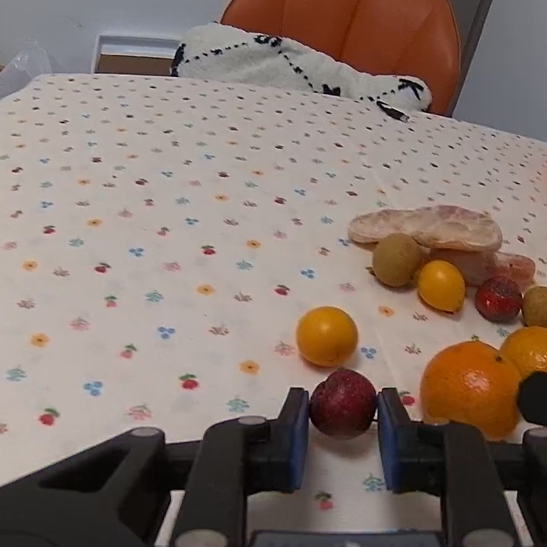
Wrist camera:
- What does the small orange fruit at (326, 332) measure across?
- 0.025 m
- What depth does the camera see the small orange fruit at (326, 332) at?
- 0.195 m
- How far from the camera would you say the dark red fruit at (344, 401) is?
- 0.151 m
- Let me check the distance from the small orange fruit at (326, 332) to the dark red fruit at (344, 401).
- 0.048 m
